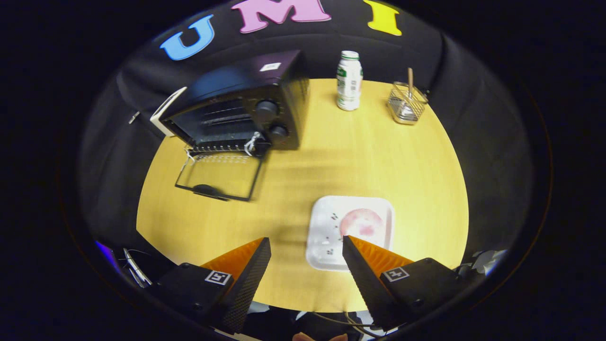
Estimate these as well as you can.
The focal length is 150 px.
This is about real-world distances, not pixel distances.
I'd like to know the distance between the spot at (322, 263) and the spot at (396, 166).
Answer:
My estimate is 0.271 m.
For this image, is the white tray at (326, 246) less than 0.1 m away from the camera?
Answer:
no
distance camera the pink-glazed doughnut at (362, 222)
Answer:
The pink-glazed doughnut at (362, 222) sits about 0.256 m away.
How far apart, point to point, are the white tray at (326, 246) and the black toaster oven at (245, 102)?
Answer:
About 0.312 m, straight-line.
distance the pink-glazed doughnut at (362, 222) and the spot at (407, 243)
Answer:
Best guess: 0.113 m.
